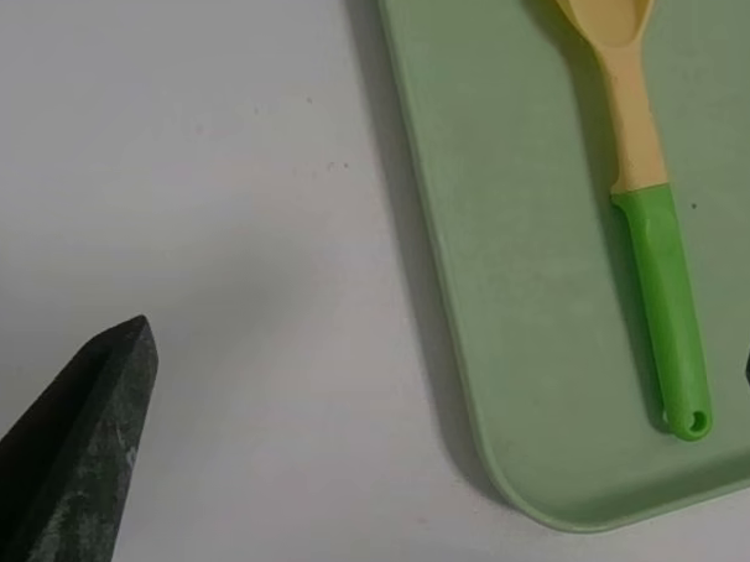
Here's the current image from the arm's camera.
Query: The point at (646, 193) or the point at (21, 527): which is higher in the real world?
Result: It's the point at (21, 527).
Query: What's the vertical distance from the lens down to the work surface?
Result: It's 0.223 m up.
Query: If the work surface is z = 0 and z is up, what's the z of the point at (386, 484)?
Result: Its height is 0.000 m.
